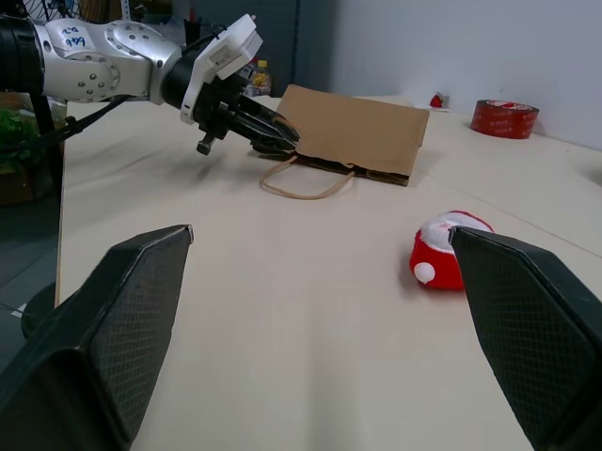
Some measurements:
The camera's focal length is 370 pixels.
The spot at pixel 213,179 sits 40 centimetres from the camera.
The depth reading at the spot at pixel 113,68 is 32 centimetres.
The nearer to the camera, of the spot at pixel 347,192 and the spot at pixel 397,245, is the spot at pixel 397,245.
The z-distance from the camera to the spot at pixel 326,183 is 41 centimetres.
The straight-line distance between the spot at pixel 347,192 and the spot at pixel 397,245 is 11 centimetres.
